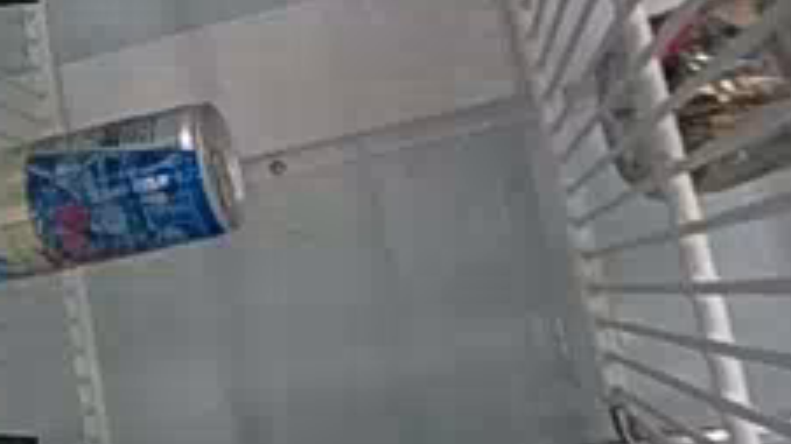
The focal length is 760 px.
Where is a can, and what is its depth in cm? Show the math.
Location: (124, 190)
Edges: (46, 138), (76, 267)
Size in the image = √((76 - 46)² + (267 - 138)²) = 132 px
True size ≈ 5.1 cm
Distance from the camera = focal length · true size / size in the image = 760 · 5.1 / 132 = 29.4 cm
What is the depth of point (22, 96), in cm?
46.3
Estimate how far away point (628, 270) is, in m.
0.408
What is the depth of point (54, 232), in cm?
28.2
